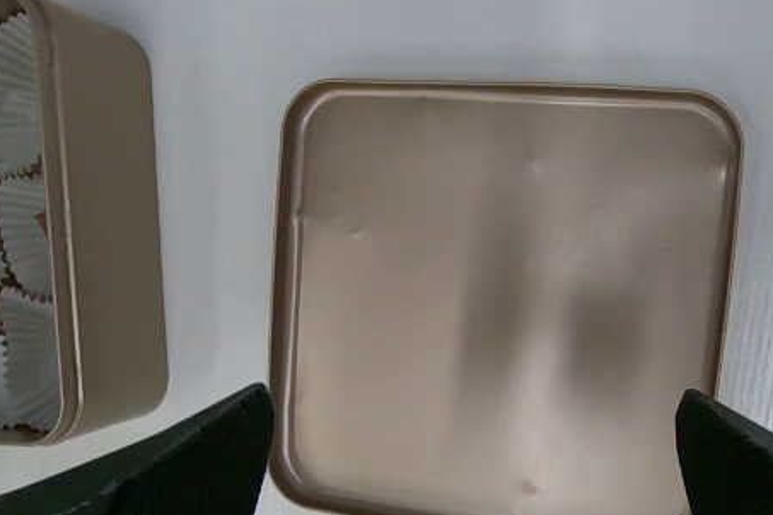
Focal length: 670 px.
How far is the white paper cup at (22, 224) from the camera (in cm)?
29.5
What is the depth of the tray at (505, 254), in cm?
28.3
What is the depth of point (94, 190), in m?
0.271
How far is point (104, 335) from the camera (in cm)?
27.6
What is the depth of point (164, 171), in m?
0.307
